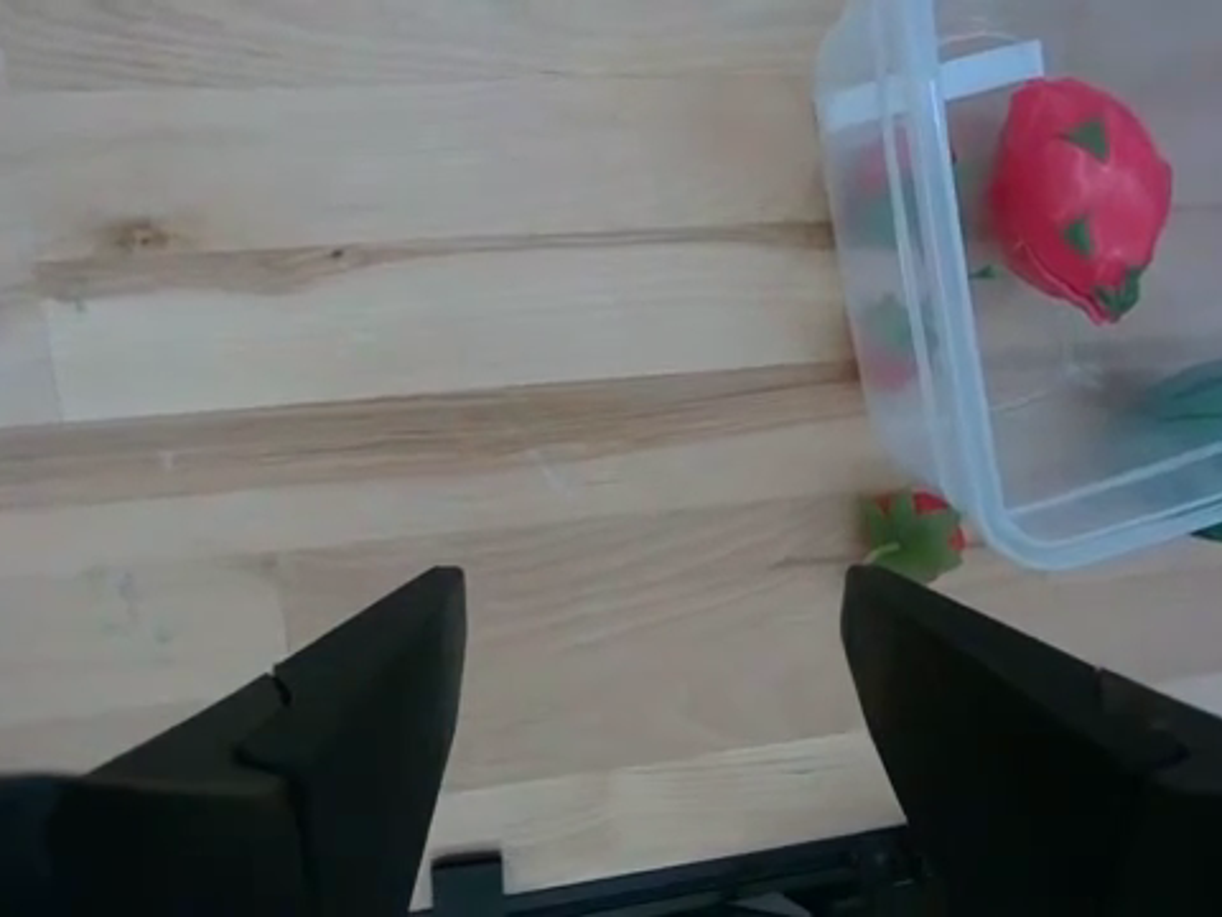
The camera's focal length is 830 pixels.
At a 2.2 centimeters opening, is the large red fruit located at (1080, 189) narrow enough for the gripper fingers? no
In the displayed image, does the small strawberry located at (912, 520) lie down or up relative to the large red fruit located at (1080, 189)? down
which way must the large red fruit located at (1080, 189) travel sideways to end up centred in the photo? left
